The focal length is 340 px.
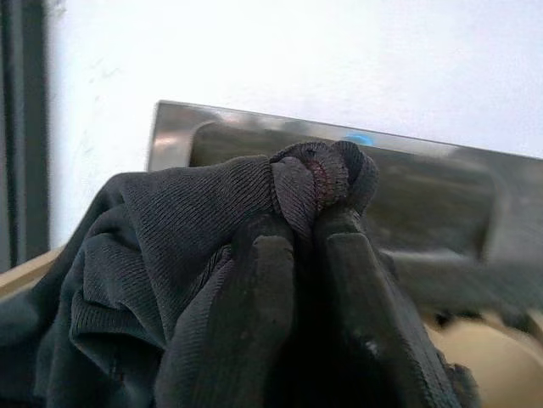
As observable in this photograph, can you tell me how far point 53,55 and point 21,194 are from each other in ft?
0.811

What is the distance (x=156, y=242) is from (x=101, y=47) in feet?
1.907

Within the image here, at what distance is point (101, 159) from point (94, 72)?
14.2 centimetres

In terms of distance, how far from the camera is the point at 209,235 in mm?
91

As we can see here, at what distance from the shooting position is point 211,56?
1.603 ft

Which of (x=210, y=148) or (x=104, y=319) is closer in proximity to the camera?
(x=104, y=319)

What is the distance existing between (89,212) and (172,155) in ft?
0.866

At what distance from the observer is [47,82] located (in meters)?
0.597

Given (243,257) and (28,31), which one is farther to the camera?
(28,31)

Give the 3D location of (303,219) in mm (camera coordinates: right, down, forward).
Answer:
(8, 5, 87)

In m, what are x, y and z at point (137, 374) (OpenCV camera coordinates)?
(-0.042, 0.055, 0.108)

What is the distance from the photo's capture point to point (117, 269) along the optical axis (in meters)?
0.099

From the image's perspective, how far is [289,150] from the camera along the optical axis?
4.09 inches

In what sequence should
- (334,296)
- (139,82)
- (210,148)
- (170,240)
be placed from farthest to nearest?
1. (139,82)
2. (210,148)
3. (170,240)
4. (334,296)

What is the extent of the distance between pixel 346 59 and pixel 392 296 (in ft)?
1.439

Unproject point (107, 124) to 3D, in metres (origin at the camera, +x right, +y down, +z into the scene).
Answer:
(-0.273, -0.125, 0.567)

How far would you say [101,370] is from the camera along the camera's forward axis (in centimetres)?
10.9

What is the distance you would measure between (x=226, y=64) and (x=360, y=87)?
18.8 cm

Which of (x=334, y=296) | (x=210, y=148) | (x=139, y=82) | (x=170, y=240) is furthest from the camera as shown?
(x=139, y=82)

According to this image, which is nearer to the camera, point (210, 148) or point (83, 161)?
point (210, 148)

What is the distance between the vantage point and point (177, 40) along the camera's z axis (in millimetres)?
500

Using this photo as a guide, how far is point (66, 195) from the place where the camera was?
0.617m

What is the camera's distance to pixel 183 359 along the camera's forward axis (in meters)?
0.060
